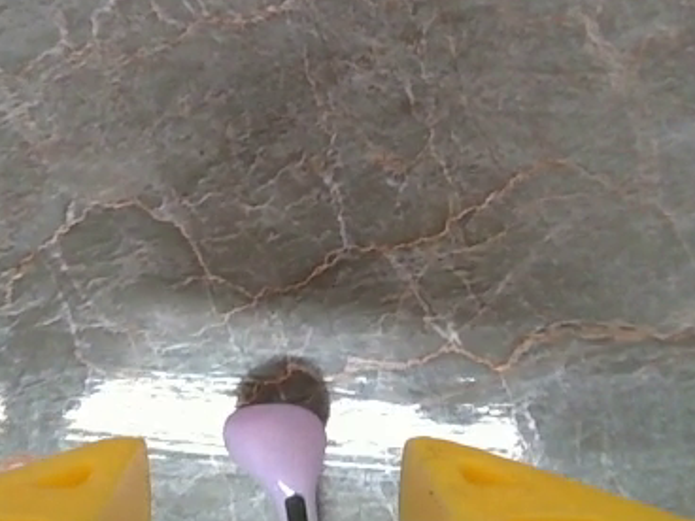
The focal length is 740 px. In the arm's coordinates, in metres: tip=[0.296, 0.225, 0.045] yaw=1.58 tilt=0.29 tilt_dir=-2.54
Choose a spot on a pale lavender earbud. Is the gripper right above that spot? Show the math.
Pale lavender earbud: at (274, 442)
Where the gripper would land: (303, 368)
Error right in the image ≈ -0.003 m
Error up in the image ≈ -0.007 m
Image right, in the arm's axes = (cos(yaw), sin(yaw)) = (cos(1.58), sin(1.58)) = (-0.009, 1.000)
Image up, in the arm's axes = (-sin(yaw), cos(yaw)) = (-1.000, -0.009)
Move = error right × image right + error up × image up = -0.003 × (-0.009, 1.000) + (-0.007) × (-1.000, -0.009) = (0.007, -0.003) m
New position = tip + move = (0.296, 0.225) + (0.007, -0.003) = (0.303, 0.222) m
Length of the move = √(0.007² + (-0.003)²) = 0.008 m
Lined up (within 0.02 m)? 0.008 < 0.02, so yes
